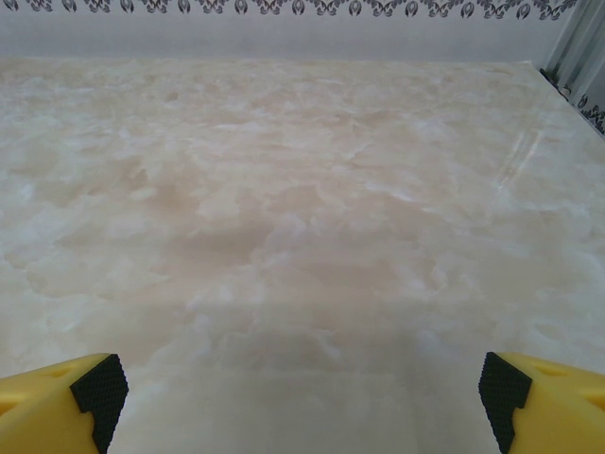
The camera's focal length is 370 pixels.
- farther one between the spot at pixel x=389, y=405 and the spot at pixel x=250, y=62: the spot at pixel x=250, y=62
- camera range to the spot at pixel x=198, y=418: 158 mm
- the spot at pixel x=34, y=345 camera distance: 178 mm
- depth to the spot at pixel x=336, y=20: 396 mm
